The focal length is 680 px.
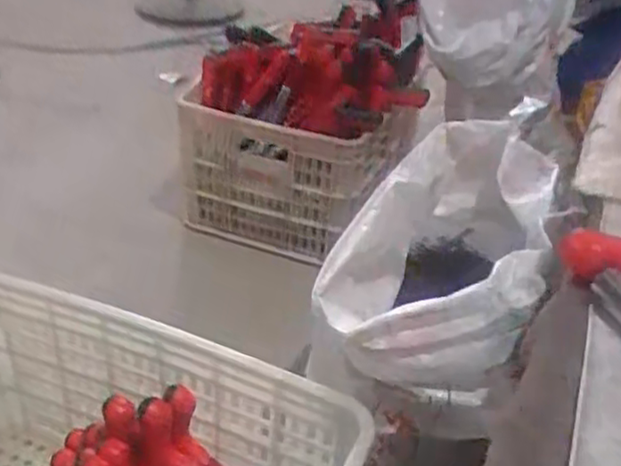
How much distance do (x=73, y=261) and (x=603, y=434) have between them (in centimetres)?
157.2

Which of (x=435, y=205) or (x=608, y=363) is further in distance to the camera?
(x=435, y=205)

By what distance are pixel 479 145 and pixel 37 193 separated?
1269 millimetres

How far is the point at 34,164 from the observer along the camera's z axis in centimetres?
180.9

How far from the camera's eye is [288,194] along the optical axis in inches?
56.61

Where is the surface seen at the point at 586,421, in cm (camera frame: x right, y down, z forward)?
(17.8, 12.2, 44.0)

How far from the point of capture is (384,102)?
1.374 m

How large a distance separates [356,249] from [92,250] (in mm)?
1078

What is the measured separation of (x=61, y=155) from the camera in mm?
1795

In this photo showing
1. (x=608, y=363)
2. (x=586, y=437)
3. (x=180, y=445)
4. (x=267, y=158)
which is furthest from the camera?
(x=267, y=158)

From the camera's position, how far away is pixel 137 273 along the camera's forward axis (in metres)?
1.709

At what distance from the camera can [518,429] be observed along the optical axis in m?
0.451

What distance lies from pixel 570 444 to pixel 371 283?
52.9cm

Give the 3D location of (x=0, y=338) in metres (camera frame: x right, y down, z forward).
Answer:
(-0.423, 0.143, 0.935)

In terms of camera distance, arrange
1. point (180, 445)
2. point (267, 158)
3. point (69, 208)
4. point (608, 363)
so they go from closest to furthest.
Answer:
1. point (608, 363)
2. point (180, 445)
3. point (267, 158)
4. point (69, 208)

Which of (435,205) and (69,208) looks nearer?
(435,205)

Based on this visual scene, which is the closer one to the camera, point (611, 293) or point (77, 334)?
point (611, 293)

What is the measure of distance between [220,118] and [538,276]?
805 mm

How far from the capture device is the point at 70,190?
1.780 meters

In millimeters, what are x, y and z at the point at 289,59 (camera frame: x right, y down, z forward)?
(-43, -353, 1389)

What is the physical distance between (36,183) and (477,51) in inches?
46.39

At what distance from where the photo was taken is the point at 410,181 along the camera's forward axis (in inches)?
40.01

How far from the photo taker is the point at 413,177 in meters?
1.016
